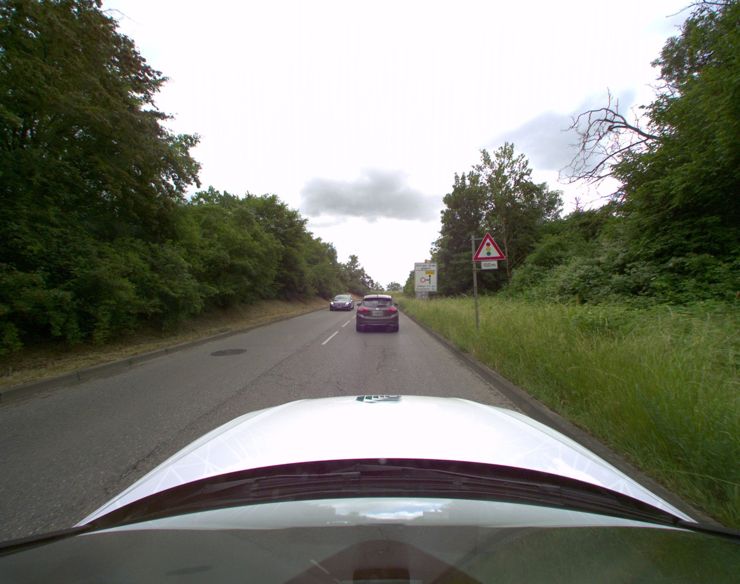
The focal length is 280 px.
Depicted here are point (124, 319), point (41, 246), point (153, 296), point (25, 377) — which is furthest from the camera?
point (153, 296)

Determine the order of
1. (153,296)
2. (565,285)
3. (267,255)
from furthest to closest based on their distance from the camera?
1. (267,255)
2. (565,285)
3. (153,296)

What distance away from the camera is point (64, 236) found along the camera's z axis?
6.36 metres

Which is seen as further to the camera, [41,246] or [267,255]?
[267,255]

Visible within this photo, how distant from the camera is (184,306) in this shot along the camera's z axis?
9488 mm

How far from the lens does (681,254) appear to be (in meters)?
9.57

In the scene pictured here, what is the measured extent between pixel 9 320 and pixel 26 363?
1044 millimetres

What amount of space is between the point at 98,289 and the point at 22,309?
56.9 inches

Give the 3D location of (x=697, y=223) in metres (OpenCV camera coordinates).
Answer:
(10.66, -2.18, 9.17)

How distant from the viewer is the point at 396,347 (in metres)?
7.97

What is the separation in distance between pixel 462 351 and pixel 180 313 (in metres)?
9.05

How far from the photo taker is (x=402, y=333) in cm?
1094

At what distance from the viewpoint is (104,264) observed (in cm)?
672

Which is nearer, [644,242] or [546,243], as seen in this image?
[644,242]

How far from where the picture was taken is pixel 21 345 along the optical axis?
5.43 meters

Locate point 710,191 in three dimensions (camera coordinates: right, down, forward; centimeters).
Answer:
(1039, -303, 857)

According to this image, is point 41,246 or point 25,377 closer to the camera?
point 25,377

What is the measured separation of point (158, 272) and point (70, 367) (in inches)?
171

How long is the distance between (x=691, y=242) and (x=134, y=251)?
60.8ft

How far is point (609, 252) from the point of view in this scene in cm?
1185

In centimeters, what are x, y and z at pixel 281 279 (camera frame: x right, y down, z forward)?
(-769, -89, 2280)

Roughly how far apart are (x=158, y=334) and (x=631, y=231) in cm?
1890

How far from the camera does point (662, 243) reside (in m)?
9.75
